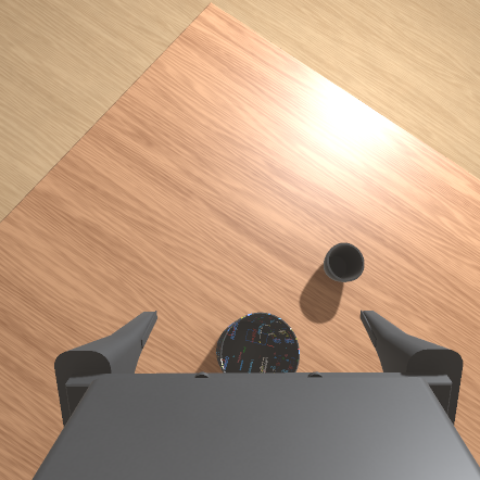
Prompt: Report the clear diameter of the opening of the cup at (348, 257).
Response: roughly 0.04 m

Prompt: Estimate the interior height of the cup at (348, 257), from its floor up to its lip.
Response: roughly 0.04 m

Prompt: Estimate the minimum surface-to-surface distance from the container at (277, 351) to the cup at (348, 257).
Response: roughly 0.10 m

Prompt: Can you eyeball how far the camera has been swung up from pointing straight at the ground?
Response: roughly 15°

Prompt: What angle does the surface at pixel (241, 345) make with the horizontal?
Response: roughly 0°

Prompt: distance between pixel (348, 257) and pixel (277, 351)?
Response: roughly 0.15 m

